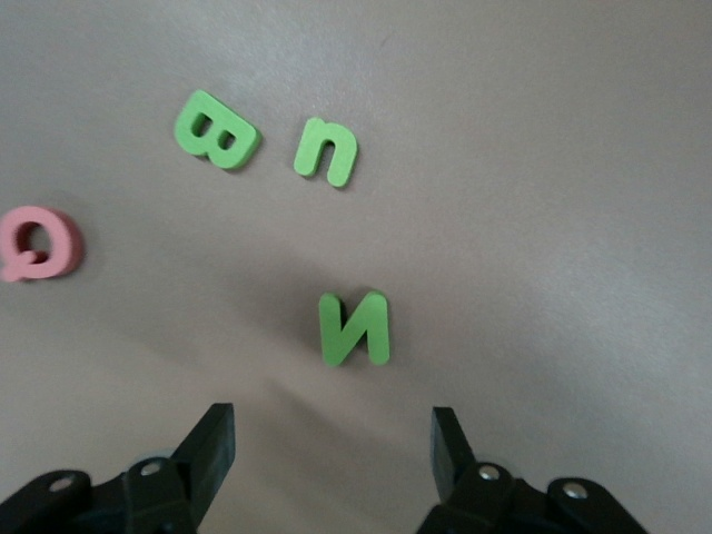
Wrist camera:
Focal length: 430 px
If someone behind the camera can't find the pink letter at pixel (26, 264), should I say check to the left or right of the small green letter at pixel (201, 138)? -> left
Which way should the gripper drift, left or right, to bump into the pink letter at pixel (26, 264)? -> left
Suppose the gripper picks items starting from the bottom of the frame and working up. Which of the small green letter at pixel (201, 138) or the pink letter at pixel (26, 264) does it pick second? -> the small green letter
